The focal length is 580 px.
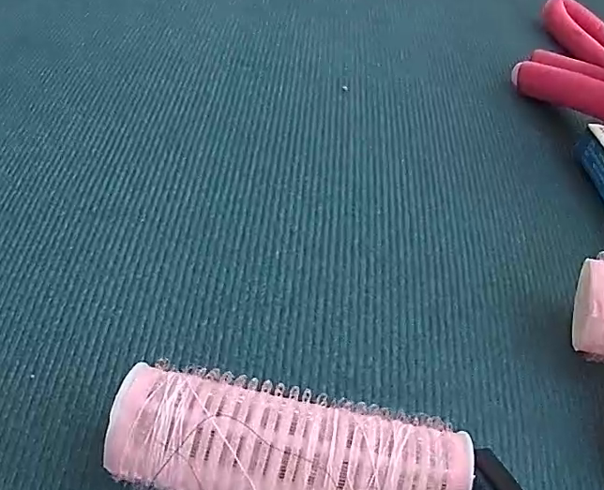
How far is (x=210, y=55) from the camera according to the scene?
0.231 metres

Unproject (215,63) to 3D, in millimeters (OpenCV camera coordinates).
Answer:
(-34, -75, 227)

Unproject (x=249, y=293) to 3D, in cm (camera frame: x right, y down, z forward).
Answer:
(-1.4, 1.3, 15.5)

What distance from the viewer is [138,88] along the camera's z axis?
212mm

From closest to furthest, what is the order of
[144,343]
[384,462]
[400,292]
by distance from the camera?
[384,462], [144,343], [400,292]

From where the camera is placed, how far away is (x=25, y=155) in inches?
7.18

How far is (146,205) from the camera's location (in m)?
0.172

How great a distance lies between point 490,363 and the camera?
0.149 meters

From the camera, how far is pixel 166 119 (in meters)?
0.200

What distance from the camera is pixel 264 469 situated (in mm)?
99

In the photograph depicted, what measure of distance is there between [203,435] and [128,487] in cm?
3.0

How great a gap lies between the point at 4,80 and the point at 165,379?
0.557ft

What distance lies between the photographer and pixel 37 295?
0.146 metres

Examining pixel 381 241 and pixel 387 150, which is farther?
pixel 387 150

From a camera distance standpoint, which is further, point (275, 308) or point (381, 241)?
point (381, 241)

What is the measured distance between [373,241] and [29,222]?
10.5 centimetres

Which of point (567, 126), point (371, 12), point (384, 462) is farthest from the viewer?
point (371, 12)

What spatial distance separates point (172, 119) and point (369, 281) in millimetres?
94

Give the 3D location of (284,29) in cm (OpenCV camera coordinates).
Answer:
(-0.6, -9.9, 25.2)

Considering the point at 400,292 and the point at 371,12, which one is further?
the point at 371,12

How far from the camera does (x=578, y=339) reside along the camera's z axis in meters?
0.145

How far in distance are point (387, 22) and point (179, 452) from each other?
0.767 ft

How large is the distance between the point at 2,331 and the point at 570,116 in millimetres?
238
